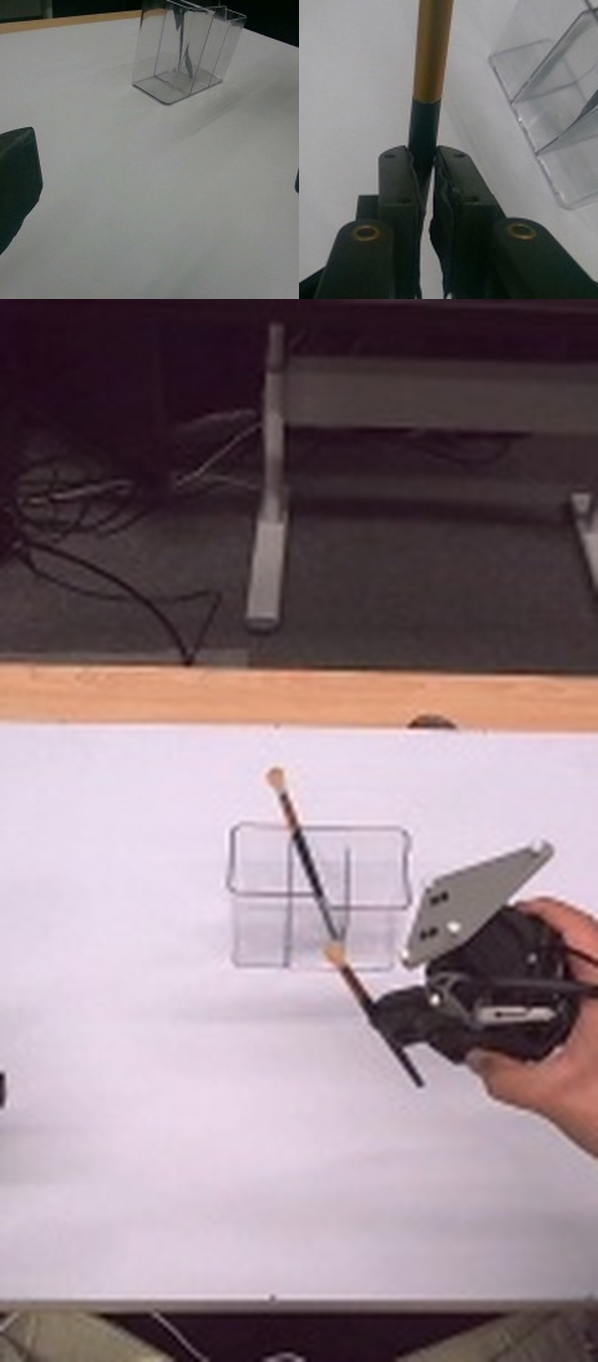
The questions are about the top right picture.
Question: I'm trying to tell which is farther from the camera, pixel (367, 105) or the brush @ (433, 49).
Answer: pixel (367, 105)

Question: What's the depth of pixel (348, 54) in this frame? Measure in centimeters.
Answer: 25.7 centimeters

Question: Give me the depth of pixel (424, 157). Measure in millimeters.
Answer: 104 millimeters

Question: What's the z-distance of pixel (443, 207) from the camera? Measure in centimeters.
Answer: 8.5 centimeters

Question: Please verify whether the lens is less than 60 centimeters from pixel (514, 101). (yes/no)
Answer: yes

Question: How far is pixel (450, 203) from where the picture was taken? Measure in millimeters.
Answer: 81 millimeters

